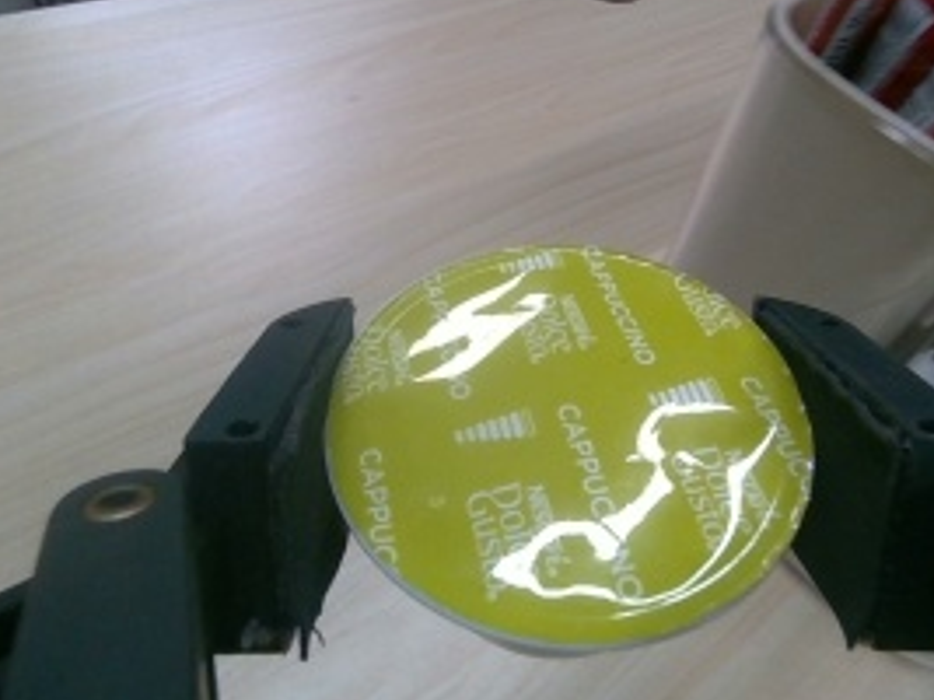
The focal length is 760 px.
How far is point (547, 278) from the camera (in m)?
0.091
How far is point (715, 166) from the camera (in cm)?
21.2
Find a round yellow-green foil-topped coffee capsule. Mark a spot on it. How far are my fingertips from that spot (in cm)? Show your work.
Where the fingertips would meet: at (544, 358), depth ≈ 11.4 cm
Round yellow-green foil-topped coffee capsule: at (568, 446), depth ≈ 7.8 cm
Ahead = object depth - fingertip depth = 7.8 - 11.4 = -3.6 cm
Right of the fingertips ≈ 0.0 cm
Down from the fingertips ≈ 0.7 cm
Distance = √(ahead² + right² + down²) = √((-3.6)² + 0.0² + 0.7²) = 3.7 cm
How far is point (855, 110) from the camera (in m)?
0.163
